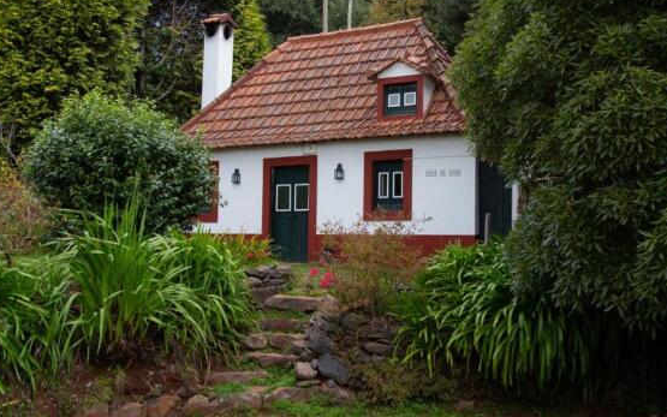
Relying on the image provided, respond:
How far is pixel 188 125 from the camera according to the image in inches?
642

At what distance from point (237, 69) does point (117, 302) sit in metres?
16.3

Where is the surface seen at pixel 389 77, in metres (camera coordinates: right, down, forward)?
(1.06, -2.45, 13.57)

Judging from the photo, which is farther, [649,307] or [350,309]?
[350,309]

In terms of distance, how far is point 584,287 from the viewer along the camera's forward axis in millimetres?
5227

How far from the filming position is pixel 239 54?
22170 millimetres

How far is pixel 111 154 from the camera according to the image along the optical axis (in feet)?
30.2

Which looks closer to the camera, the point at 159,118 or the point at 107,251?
the point at 107,251

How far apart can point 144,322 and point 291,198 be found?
8141 millimetres

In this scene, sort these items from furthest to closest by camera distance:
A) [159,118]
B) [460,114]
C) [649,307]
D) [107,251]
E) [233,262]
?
1. [460,114]
2. [159,118]
3. [233,262]
4. [107,251]
5. [649,307]

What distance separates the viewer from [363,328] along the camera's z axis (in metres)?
7.23

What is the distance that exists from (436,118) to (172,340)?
7.61 m

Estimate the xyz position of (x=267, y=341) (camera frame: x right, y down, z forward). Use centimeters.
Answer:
(-70, 141, 769)

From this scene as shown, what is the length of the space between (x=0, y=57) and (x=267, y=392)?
12352 mm

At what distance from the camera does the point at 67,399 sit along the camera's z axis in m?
5.98

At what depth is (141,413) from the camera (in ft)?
20.4

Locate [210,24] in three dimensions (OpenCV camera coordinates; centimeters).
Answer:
(-277, -416, 1647)

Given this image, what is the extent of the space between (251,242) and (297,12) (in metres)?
20.2

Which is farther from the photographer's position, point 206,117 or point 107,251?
point 206,117

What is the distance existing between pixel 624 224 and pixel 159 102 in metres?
19.0

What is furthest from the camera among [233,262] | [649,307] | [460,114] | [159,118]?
[460,114]

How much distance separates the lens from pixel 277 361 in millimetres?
7340

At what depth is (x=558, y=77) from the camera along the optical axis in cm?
571
